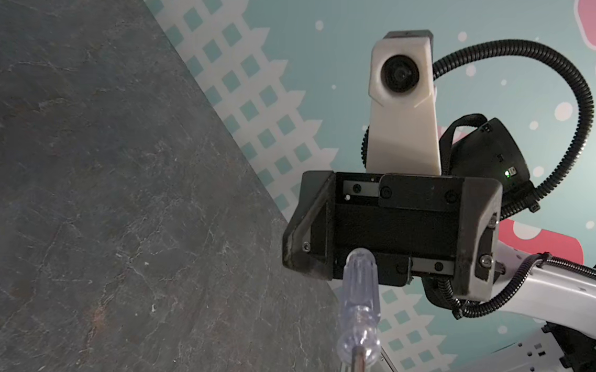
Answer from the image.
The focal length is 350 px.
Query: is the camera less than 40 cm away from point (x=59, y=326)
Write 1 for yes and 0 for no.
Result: 1
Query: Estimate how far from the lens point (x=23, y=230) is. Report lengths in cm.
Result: 32.2 cm
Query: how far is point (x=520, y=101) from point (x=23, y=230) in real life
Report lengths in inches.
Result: 28.1 in
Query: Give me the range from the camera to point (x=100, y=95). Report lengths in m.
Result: 0.479 m
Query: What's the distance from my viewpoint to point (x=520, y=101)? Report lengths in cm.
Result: 60.4 cm
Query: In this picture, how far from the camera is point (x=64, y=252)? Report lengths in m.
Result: 0.338 m
